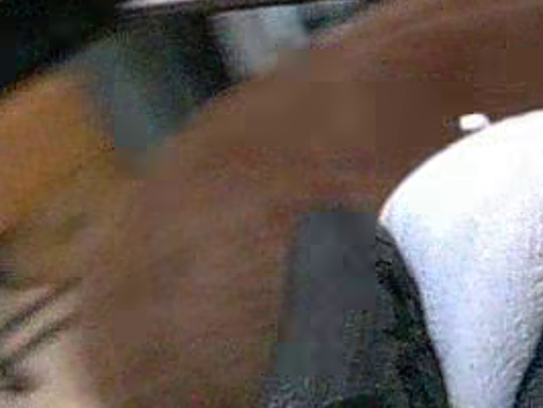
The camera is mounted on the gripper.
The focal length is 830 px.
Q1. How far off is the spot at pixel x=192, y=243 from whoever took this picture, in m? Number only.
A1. 0.737

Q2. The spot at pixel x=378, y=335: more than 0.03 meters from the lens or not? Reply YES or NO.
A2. YES

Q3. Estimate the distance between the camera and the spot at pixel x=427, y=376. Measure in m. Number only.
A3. 0.062

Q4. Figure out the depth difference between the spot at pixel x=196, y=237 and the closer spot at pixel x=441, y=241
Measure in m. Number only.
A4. 0.666

